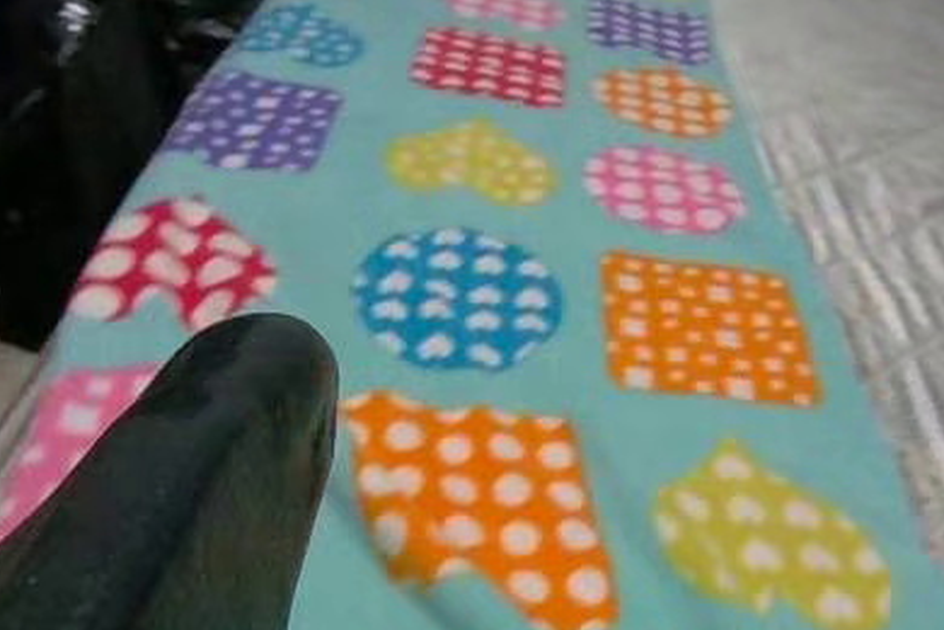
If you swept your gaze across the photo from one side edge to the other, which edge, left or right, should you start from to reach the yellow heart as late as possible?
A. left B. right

A. left

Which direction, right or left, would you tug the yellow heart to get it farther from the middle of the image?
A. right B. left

A. right

